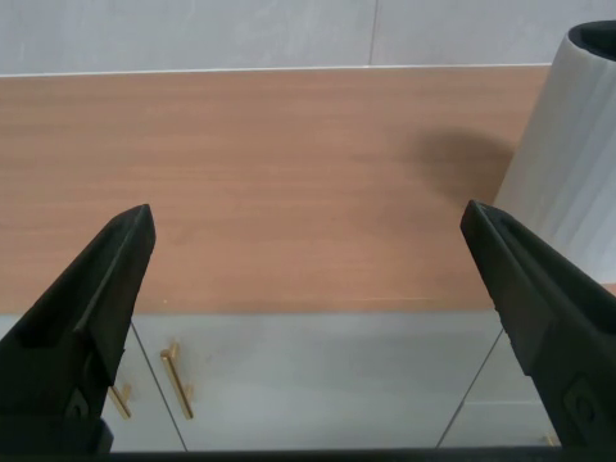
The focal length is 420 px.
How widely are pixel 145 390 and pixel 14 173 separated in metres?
0.339

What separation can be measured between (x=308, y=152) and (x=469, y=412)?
1.462 feet

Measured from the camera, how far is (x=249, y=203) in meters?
0.494

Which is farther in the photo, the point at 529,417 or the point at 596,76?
the point at 529,417

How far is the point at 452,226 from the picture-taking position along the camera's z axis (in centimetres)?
47.2

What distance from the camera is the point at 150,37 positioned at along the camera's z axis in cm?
78.7

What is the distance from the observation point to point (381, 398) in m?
0.561

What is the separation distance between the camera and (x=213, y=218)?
1.536ft

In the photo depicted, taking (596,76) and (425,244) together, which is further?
(425,244)

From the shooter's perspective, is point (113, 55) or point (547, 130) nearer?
point (547, 130)

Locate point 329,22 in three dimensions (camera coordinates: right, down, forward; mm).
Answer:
(40, -401, 800)

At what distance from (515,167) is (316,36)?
0.533 metres

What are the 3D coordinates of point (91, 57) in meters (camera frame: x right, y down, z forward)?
(-0.433, -0.349, 0.800)

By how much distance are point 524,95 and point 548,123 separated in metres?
0.449

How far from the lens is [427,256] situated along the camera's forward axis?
434 mm

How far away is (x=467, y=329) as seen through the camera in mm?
446

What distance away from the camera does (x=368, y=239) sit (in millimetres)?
450

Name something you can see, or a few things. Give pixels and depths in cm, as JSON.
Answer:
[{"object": "holder", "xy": [607, 153], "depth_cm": 34.4}]
